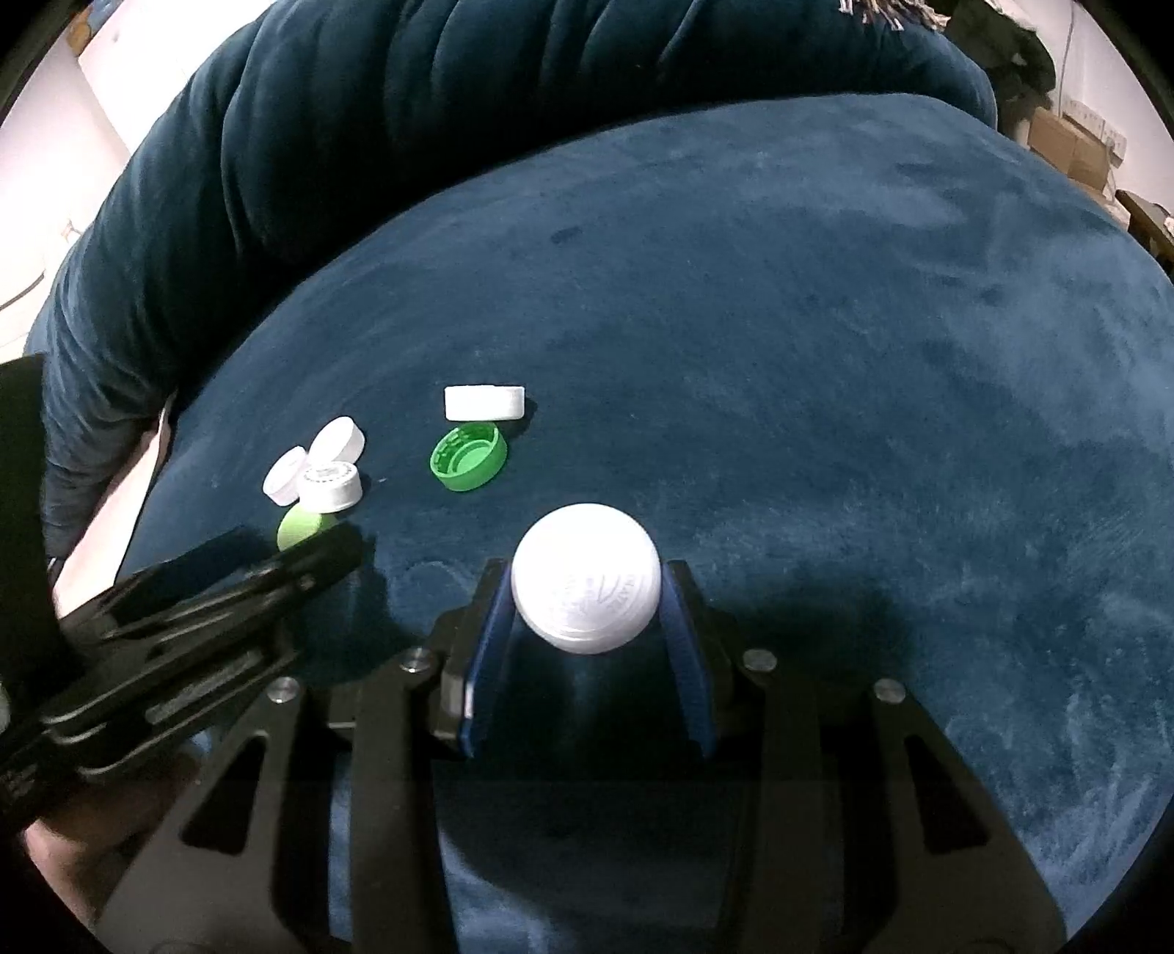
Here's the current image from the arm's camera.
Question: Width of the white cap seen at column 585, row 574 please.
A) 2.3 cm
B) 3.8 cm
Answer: B

